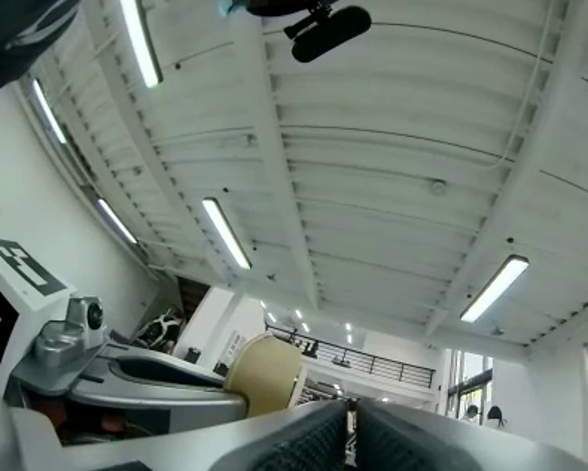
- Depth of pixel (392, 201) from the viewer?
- 2.31 meters
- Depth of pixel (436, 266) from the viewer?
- 2.57 meters
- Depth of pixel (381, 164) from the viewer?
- 2.09 meters
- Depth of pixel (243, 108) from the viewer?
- 2.34 meters
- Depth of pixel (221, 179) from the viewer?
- 3.23 meters
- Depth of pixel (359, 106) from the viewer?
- 1.84 meters
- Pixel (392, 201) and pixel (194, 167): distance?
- 2.75 meters
